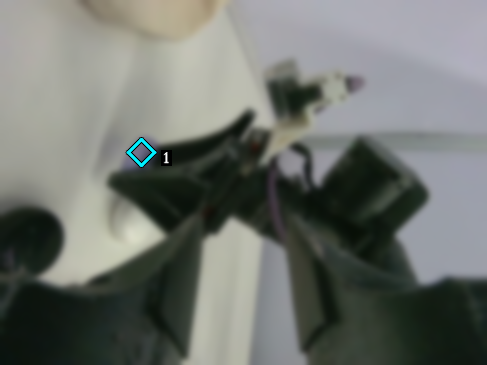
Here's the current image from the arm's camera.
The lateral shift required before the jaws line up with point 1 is 9.3 cm to the left.
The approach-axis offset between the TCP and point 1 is 11.0 cm.
